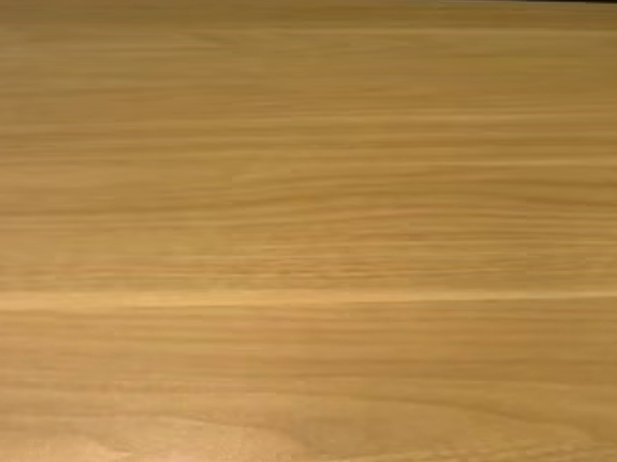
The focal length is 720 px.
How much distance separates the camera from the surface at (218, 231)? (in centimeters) 35.4 centimeters from the camera.
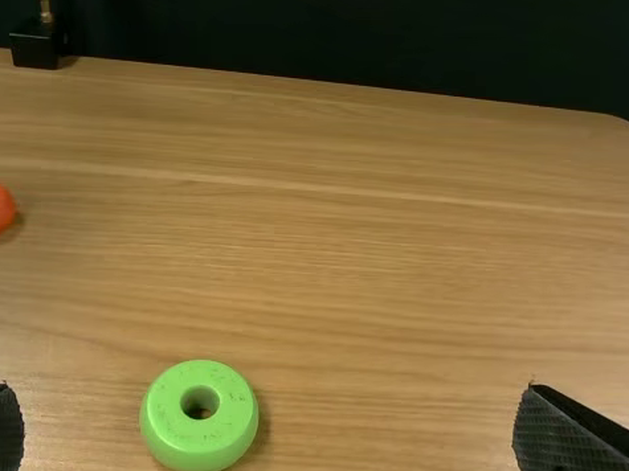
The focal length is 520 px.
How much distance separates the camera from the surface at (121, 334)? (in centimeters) 27.3 centimeters from the camera.
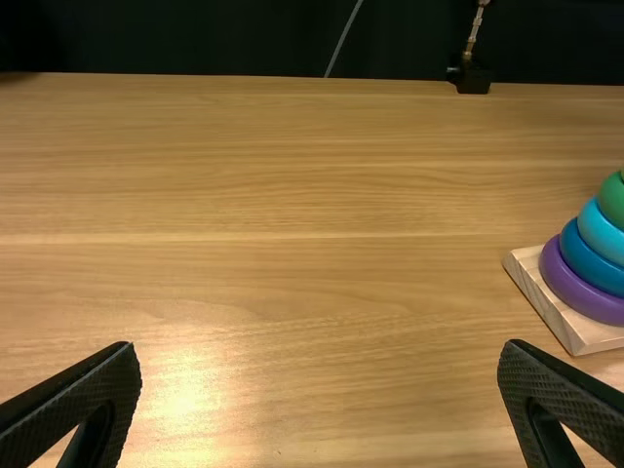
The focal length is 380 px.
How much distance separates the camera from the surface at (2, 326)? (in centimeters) 23.8 centimeters from the camera.
